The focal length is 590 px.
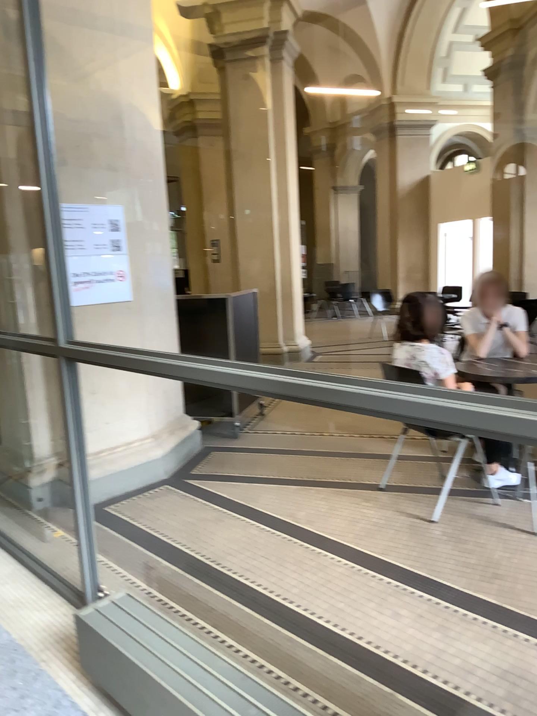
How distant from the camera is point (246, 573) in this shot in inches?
110

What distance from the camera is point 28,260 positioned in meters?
3.47

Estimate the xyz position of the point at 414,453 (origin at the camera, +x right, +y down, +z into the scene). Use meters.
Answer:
(1.05, 0.71, 4.31)

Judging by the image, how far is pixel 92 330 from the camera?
371cm

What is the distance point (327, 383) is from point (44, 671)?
1.63 meters

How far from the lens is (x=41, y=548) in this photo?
3078 millimetres

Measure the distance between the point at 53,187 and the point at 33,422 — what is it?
194cm

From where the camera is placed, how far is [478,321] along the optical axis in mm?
4043

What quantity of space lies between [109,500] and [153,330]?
1.19 meters

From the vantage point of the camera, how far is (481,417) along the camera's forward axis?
111 cm

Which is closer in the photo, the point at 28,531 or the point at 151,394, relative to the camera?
the point at 28,531

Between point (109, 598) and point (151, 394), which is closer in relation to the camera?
point (109, 598)

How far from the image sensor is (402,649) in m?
2.20

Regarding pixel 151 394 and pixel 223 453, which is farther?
pixel 223 453

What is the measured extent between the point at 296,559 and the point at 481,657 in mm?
986

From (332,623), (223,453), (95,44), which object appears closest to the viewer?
(332,623)

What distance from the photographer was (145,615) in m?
1.95

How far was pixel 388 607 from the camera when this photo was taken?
2.47m

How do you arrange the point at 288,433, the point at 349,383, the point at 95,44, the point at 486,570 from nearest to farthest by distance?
1. the point at 349,383
2. the point at 486,570
3. the point at 95,44
4. the point at 288,433

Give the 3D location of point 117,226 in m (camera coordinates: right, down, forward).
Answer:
(-0.97, -0.83, 3.80)

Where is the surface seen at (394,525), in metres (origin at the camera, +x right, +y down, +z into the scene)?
(0.67, 0.91, 3.18)

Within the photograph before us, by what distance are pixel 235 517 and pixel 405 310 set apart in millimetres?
1506

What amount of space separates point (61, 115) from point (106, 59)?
0.54 metres
